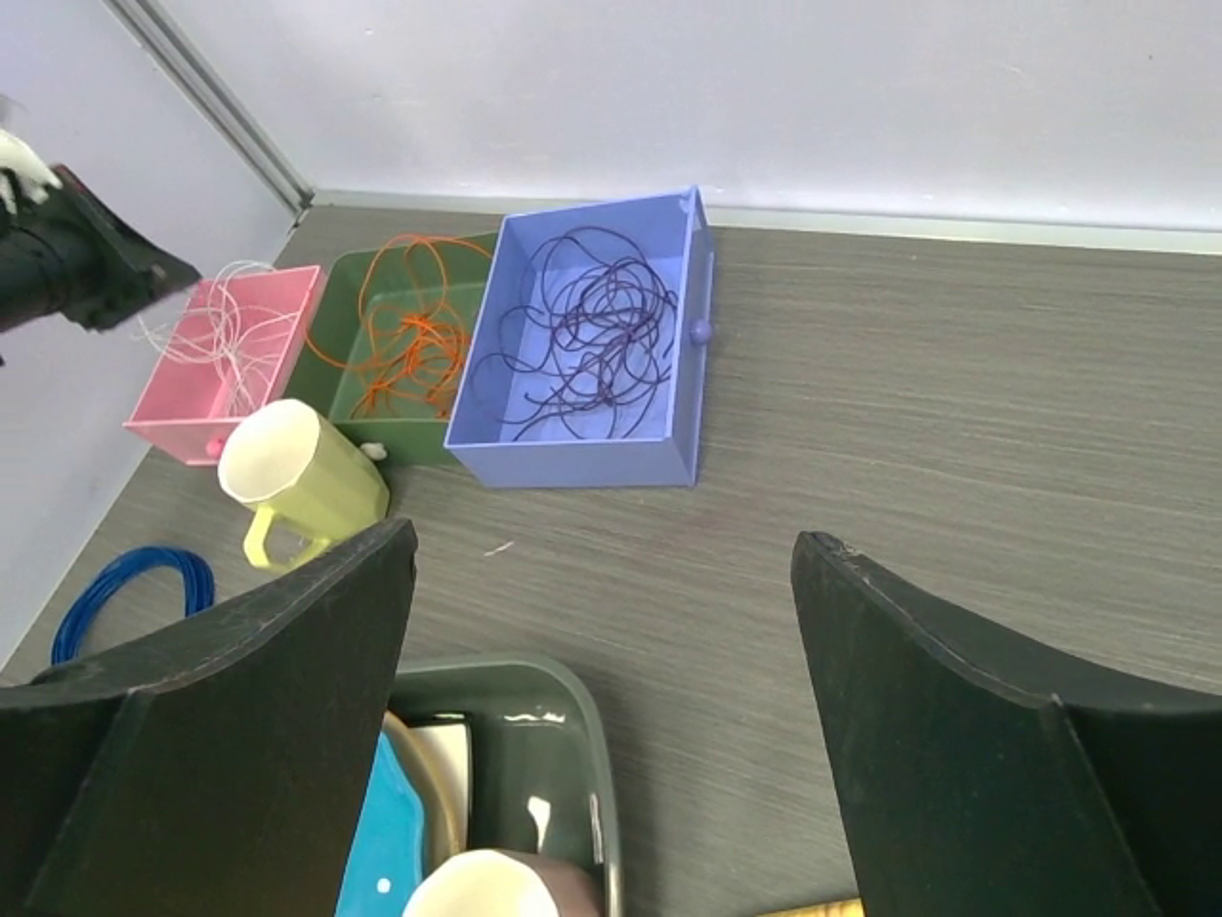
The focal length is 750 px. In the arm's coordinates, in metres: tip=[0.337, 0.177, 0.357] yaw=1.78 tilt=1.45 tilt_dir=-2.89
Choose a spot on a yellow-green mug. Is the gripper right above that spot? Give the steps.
Yellow-green mug: at (291, 467)
Spot straight below the gripper: (791, 796)
Gap right in the picture ≈ -0.315 m
Gap up in the picture ≈ 0.213 m
Picture right, in the arm's axes = (cos(yaw), sin(yaw)) = (cos(1.78), sin(1.78)) = (-0.208, 0.978)
Picture up, in the arm's axes = (-sin(yaw), cos(yaw)) = (-0.978, -0.208)
Move = gap right · picture right + gap up · picture up = -0.315 · (-0.208, 0.978) + 0.213 · (-0.978, -0.208) = (-0.143, -0.352) m
Target = tip + move = (0.337, 0.177) + (-0.143, -0.352) = (0.194, -0.175) m
Distance to move = √((-0.143)² + (-0.352)²) = 0.380 m
Lined up (within 0.02 m)? 0.380 ≥ 0.02, so no
